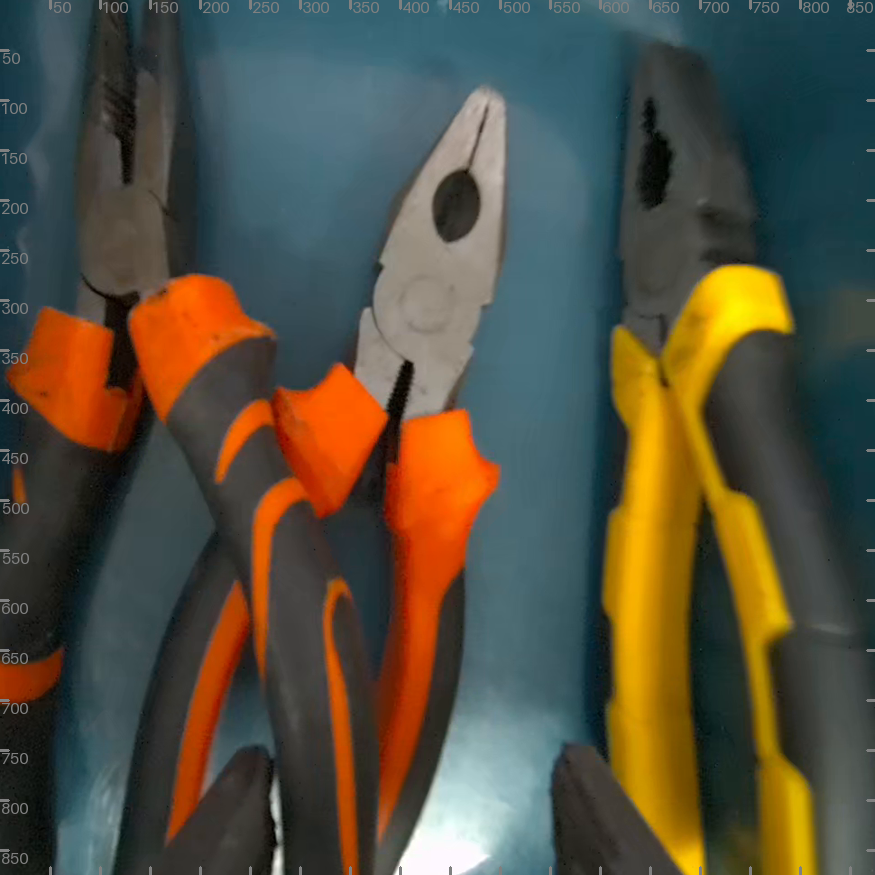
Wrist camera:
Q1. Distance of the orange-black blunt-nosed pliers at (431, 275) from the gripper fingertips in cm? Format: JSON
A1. {"result_cm": 8.0}

